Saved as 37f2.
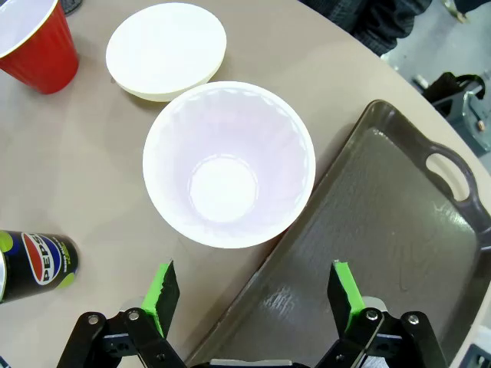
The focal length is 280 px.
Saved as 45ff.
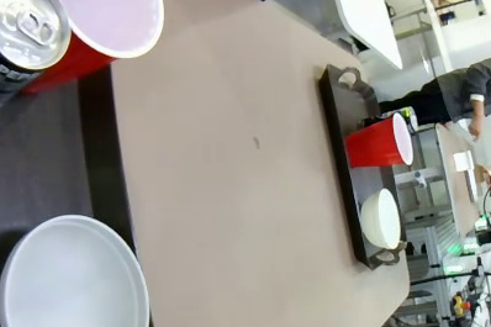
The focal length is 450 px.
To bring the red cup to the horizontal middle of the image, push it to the left.
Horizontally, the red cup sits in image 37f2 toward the left.
